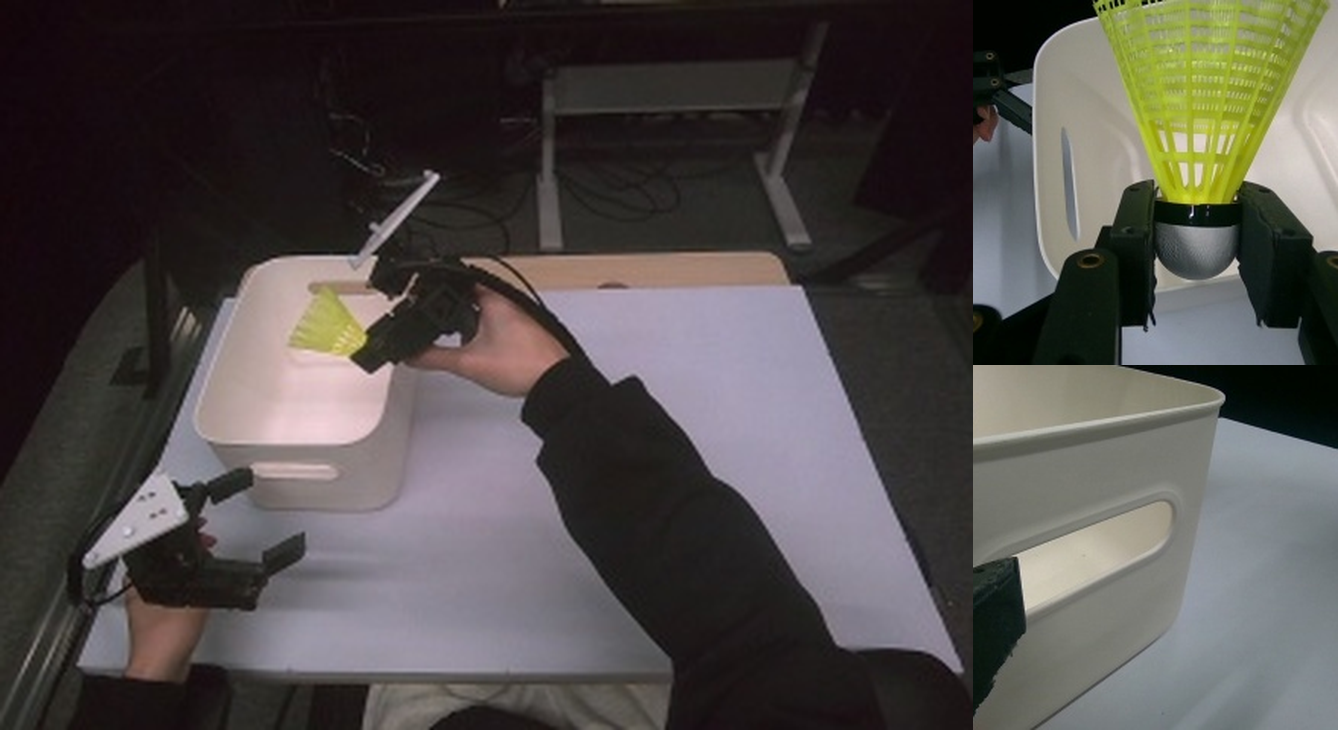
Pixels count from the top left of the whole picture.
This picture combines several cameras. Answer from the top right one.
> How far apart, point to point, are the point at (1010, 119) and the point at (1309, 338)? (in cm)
approx. 23.1 centimeters
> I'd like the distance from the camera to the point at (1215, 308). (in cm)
approx. 27.3 centimeters
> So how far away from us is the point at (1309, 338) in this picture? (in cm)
approx. 6.8 centimeters
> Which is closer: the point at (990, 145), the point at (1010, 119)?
the point at (1010, 119)
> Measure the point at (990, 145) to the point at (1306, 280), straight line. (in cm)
approx. 37.0 centimeters
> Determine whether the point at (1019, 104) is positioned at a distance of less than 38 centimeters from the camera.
yes
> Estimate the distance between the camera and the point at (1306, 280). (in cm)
approx. 7.0 centimeters
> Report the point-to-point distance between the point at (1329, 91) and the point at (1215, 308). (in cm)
approx. 22.5 centimeters
